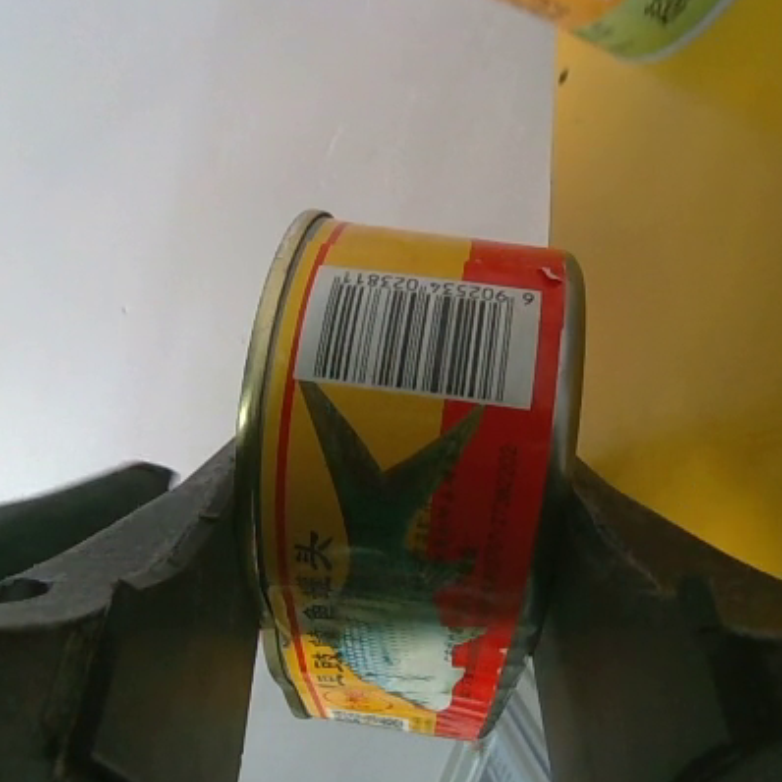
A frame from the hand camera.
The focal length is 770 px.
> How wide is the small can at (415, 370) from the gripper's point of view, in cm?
4.3 centimetres
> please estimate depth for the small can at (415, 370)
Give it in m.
0.101 metres
